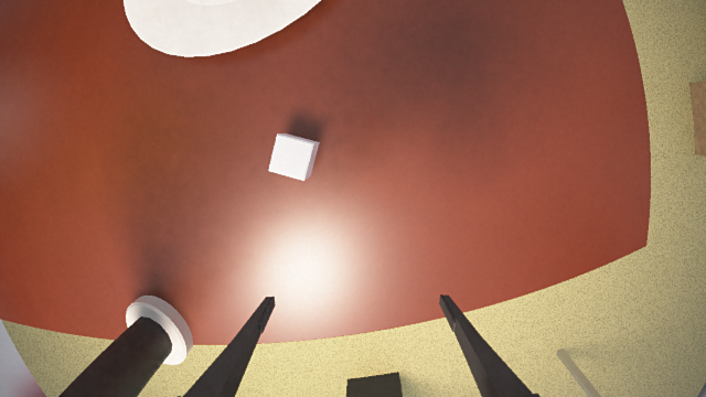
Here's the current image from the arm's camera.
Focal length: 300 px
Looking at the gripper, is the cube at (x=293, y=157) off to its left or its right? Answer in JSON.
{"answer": "left"}
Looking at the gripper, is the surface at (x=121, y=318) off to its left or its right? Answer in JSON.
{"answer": "left"}
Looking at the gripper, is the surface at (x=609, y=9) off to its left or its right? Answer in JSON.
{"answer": "right"}
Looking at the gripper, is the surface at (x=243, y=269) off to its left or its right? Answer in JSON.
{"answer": "left"}
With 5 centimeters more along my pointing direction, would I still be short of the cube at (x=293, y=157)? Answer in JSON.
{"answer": true}
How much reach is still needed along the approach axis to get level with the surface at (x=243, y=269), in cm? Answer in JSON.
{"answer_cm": 10}
